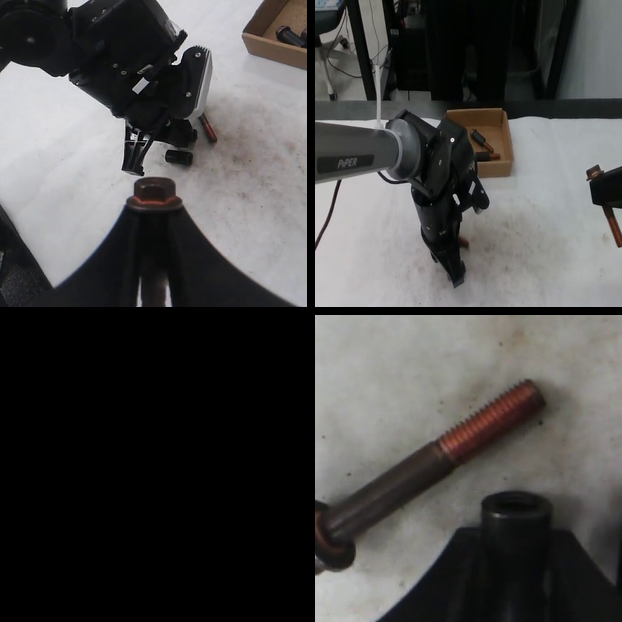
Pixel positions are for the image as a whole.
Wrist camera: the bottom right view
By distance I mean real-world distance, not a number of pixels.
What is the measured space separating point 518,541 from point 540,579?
0.47 inches

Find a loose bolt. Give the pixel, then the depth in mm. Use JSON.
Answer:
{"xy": [412, 475], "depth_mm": 110}

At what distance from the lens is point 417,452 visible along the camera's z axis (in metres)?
0.111

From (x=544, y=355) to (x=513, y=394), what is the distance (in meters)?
0.013

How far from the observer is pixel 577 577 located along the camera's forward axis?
0.293 ft

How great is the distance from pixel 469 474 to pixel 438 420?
1.6 centimetres

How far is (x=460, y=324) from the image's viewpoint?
0.106 metres

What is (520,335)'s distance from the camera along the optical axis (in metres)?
0.105

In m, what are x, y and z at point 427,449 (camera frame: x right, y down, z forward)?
(-0.010, -0.005, 0.110)

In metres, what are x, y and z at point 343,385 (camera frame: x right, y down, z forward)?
(-0.031, -0.021, 0.115)

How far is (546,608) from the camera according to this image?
0.365 feet

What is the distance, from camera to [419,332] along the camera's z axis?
108 mm

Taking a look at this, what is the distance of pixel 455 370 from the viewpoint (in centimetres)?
11.0

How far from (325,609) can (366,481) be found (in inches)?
1.64

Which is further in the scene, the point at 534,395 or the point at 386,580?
the point at 386,580

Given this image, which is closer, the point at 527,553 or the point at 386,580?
the point at 527,553

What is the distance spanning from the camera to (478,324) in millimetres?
105
